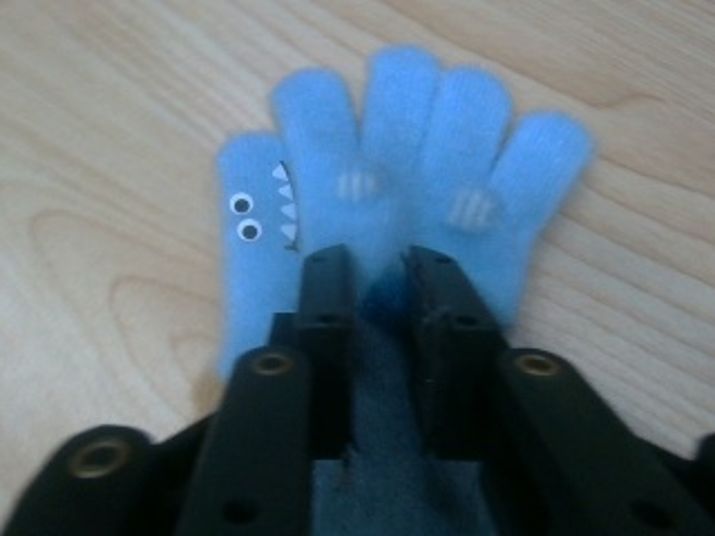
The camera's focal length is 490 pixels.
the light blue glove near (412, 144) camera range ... 110 mm
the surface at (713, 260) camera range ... 123 mm
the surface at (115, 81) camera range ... 134 mm
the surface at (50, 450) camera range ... 103 mm
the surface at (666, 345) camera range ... 116 mm
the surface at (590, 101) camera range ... 137 mm
